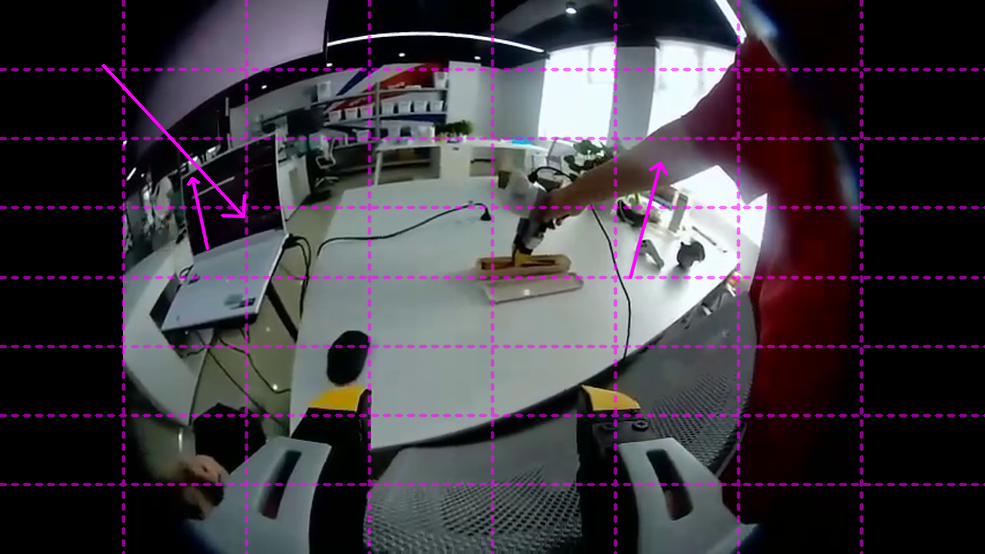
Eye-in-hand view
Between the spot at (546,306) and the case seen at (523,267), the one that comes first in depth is the spot at (546,306).
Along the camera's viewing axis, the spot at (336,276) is 51.2 centimeters out.
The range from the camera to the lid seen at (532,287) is 53.4 centimeters.
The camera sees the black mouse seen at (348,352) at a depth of 32.5 centimeters.
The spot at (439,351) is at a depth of 38.3 centimeters.
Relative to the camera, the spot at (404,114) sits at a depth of 442.6 centimeters.
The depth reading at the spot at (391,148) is 275.5 centimeters.
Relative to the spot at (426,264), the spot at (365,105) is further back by 348.3 centimeters.
